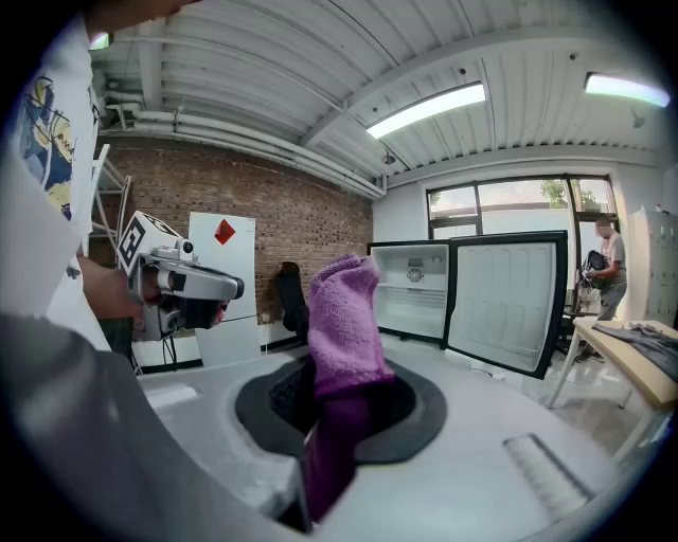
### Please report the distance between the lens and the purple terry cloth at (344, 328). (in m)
Estimated at 0.086 m.

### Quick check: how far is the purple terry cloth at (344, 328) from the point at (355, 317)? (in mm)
Approximately 10 mm.

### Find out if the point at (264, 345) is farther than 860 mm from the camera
yes

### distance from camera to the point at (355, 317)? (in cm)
Somewhere near 9.1 cm.

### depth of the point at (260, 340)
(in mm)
Roughly 1651 mm.

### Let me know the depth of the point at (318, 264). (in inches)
Looks like 88.8 in.

